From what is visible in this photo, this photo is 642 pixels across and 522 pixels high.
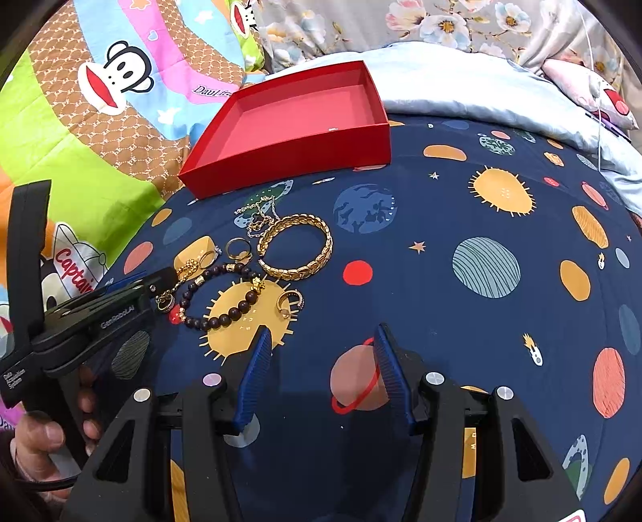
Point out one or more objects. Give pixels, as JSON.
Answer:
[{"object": "gold ring", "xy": [238, 247]}]

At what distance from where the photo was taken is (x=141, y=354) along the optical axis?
0.15 m

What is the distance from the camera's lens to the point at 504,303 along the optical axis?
12.0 centimetres

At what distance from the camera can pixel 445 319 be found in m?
0.12

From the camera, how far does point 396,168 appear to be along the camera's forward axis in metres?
0.22

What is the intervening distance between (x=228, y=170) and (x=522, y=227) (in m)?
0.28

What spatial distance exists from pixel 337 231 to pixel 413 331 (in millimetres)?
94

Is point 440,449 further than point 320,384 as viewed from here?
No

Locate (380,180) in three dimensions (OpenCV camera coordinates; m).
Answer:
(0.053, -0.081, 0.211)

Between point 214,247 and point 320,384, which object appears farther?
point 214,247

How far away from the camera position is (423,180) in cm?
20.3

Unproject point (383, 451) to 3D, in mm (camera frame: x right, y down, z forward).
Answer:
(29, 85, 91)

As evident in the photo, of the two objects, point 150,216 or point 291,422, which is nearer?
point 291,422

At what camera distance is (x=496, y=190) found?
0.18 meters

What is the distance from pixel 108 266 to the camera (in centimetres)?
25.7

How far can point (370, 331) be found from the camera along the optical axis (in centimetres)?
13.3

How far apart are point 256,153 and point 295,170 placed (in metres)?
0.04

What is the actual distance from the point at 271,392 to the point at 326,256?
0.10 metres
